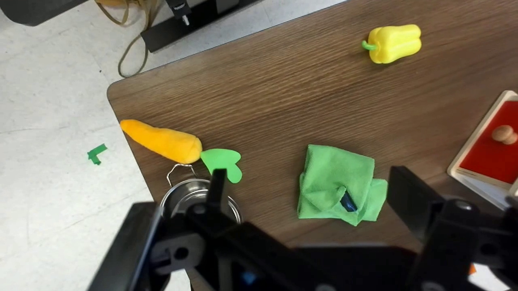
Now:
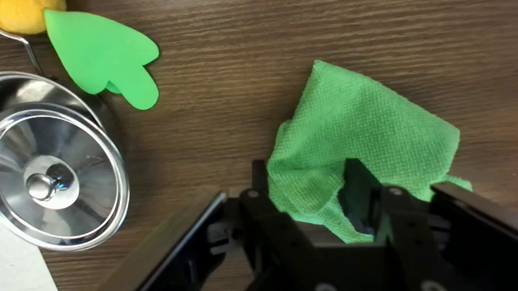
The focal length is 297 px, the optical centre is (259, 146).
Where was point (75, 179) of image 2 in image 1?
hidden
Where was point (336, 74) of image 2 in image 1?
[318, 149]
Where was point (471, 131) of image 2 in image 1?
[381, 158]
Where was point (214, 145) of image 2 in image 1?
[270, 191]
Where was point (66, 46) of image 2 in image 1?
[209, 164]
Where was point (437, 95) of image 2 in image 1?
[361, 146]
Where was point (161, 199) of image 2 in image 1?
hidden
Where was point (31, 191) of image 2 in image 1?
hidden
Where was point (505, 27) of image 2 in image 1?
[378, 114]
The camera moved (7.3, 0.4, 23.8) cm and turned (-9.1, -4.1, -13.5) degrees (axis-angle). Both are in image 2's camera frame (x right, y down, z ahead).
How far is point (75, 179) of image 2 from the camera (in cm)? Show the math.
Same point in image 1: hidden, so can't triangulate
Estimated depth ≈ 19.1 cm
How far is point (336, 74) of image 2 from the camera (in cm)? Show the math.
Same point in image 1: (318, 149)
Lens distortion: small
With the camera's turn undone = (318, 149) rotated by (9.1, 4.1, 13.5) degrees = (344, 118)
Shift in y = 118 - 74 = 44 px
Pixels from centre = 118 - 146 = -28 px
Depth = (focal length · move down - pixels from centre · move ahead) / shift = (297 · 0.4 - (-28) · 23.8) / 44 = (118.8 - (-666.4)) / 44 = 785.2 / 44 = 17.8 cm
